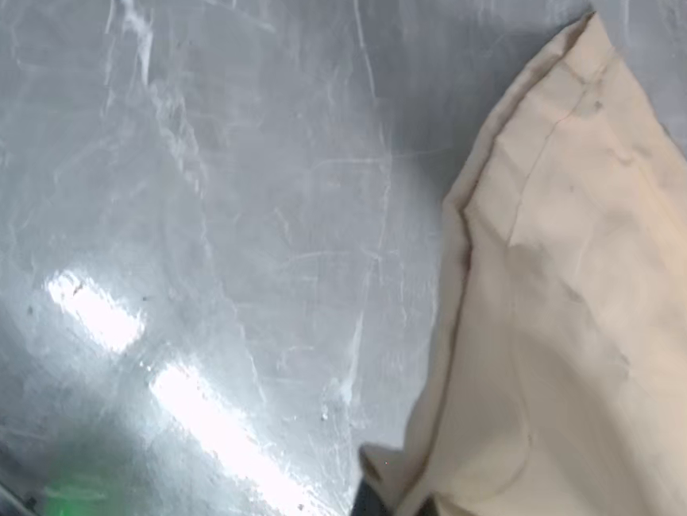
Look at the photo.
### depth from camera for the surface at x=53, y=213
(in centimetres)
It's 25.5 cm away.

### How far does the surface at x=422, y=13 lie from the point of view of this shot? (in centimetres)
About 25.7 cm.

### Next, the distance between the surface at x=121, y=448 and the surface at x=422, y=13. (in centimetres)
I get 24.5 cm.

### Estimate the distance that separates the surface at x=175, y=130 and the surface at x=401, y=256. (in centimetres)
Roughly 12.3 cm.

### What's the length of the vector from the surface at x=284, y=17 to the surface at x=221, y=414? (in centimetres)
Just about 18.3 cm.

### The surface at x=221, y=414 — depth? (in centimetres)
27.8 cm.

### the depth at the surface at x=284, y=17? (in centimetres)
It's about 25.1 cm away.

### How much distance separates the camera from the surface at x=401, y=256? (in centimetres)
It's 27.5 cm away.

